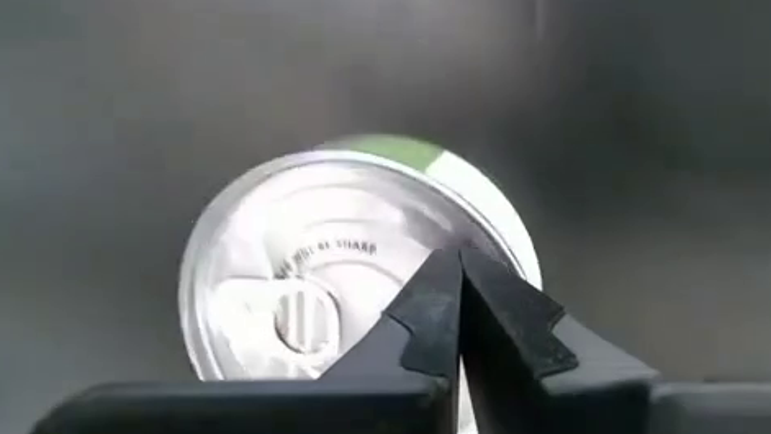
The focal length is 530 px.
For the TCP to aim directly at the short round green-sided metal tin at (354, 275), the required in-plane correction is two centimetres left and one centimetre down.
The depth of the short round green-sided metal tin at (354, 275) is twelve centimetres.
